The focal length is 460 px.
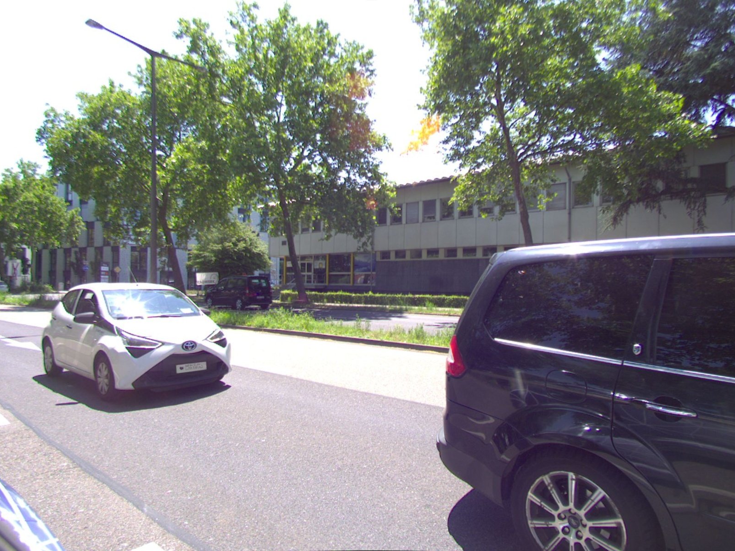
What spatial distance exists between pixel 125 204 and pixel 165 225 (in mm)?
4228

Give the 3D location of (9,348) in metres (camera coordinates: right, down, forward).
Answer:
(-8.49, 1.68, 11.02)

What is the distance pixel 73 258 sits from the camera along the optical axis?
72187 millimetres

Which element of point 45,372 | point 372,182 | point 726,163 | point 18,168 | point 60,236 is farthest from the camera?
point 18,168

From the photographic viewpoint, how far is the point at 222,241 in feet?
166

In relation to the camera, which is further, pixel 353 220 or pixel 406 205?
pixel 406 205

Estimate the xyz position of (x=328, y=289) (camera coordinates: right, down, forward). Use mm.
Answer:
(-3405, 1247, 40240)

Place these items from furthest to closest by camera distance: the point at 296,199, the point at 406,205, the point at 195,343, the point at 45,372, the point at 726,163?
the point at 406,205 > the point at 296,199 > the point at 726,163 > the point at 45,372 > the point at 195,343

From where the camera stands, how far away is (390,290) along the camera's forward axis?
35.5 metres

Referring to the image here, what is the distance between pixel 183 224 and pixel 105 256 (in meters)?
39.6

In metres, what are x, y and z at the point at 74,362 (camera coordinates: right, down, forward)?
(-4.09, 1.17, 6.47)

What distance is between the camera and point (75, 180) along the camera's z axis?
28879 mm

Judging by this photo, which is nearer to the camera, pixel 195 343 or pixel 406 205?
pixel 195 343

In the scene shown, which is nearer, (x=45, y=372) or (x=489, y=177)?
(x=45, y=372)

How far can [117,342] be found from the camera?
604 cm

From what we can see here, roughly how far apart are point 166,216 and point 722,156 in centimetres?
3509

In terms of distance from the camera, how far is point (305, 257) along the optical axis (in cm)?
4151

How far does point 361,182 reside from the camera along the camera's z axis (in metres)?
27.7

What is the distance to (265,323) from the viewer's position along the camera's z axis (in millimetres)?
14056

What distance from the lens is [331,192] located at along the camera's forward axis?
23.8 m

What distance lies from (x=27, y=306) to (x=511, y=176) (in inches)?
1128

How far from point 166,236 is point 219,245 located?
48.6 feet

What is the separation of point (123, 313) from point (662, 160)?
55.0 ft
